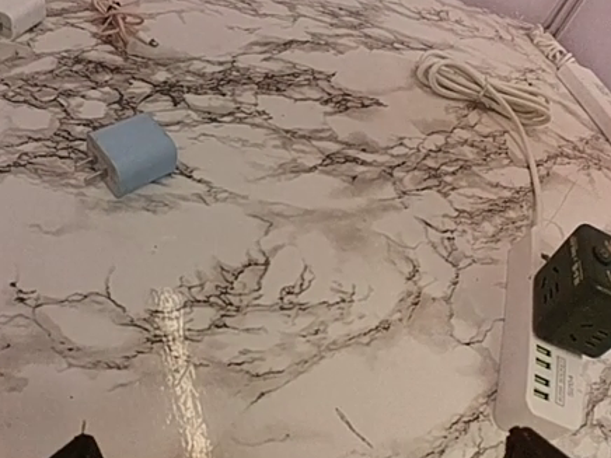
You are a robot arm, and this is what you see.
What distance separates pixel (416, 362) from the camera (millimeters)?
268 mm
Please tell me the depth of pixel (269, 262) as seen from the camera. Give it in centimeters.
27.9 cm
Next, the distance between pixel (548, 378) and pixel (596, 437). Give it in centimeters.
8.6 cm
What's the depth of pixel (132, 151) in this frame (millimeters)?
263 mm
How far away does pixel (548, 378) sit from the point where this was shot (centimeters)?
25.1 cm
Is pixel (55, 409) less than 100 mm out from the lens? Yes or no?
No
